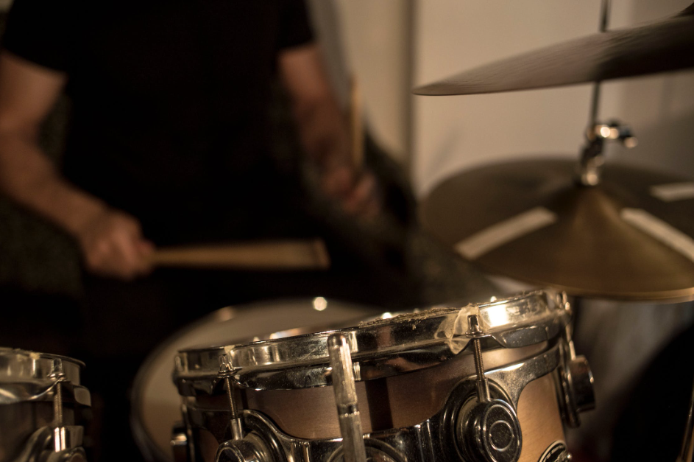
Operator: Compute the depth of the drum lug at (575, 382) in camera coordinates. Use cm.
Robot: 50.2 centimetres
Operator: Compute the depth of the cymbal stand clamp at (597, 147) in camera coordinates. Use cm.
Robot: 69.6 centimetres
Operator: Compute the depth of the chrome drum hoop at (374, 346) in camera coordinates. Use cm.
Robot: 44.2 centimetres
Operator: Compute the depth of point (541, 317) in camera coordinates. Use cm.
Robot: 47.5 centimetres
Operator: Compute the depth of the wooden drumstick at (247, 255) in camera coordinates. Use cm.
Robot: 82.1 centimetres
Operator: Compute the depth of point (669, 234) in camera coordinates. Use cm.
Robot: 66.9 centimetres
